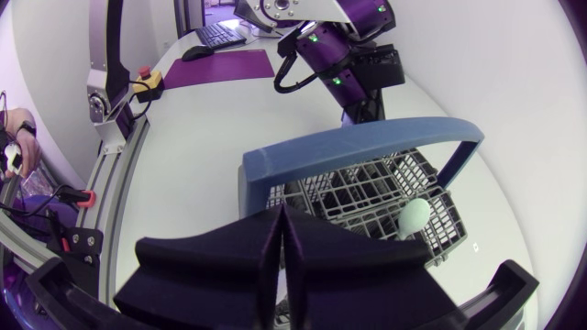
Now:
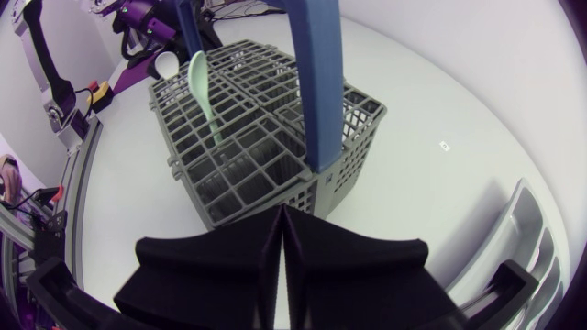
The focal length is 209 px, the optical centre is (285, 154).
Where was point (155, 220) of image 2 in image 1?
hidden
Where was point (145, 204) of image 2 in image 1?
hidden
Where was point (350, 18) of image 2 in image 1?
[416, 81]
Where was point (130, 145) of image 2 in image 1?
[191, 172]
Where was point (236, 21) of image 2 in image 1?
hidden
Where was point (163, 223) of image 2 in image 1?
hidden
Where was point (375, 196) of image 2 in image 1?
hidden
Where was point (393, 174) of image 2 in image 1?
[439, 269]
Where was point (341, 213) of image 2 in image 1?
hidden
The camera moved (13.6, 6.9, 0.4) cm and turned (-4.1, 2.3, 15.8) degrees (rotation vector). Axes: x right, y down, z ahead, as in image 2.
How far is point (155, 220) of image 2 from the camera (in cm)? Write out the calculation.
Same point in image 1: hidden, so can't triangulate
Depth by eye: about 22.4 cm
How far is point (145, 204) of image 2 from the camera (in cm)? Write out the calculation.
Same point in image 1: hidden, so can't triangulate
Depth by eye: about 23.9 cm
